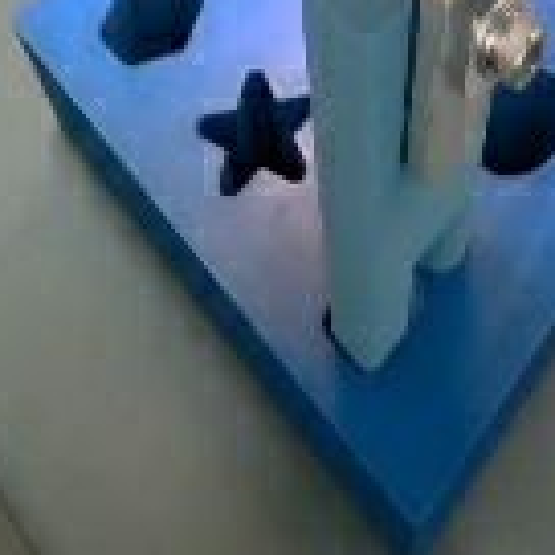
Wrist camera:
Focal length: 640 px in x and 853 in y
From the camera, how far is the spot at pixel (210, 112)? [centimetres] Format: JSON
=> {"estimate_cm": 24.5}
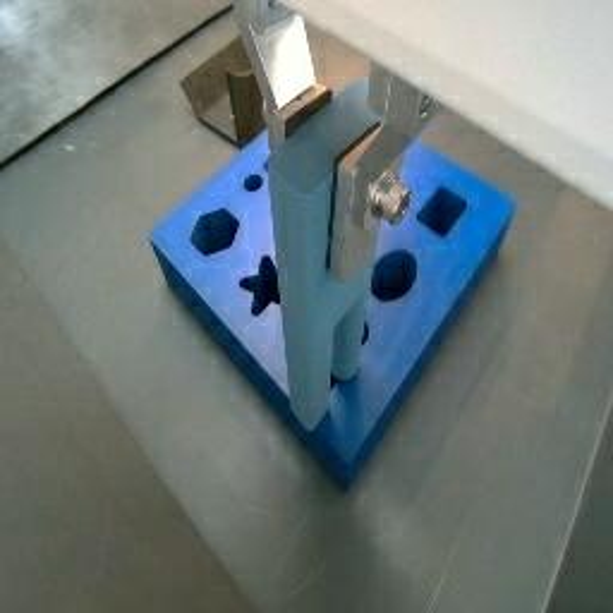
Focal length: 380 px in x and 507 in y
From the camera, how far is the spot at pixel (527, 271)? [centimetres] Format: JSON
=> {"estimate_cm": 34.4}
